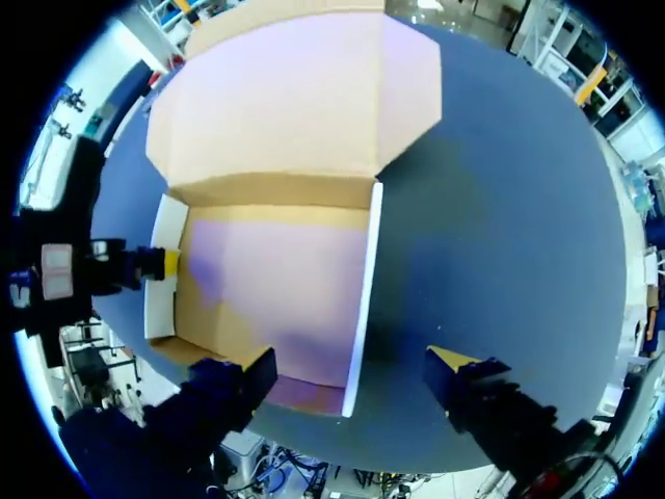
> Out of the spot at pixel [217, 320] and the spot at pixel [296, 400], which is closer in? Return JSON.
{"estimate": "spot at pixel [296, 400]"}
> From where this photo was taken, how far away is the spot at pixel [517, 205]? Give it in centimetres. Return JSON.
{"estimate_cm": 15.1}
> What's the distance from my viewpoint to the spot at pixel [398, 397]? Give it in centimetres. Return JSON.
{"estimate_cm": 14.4}
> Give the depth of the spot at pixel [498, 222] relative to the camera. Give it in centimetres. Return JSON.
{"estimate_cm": 15.2}
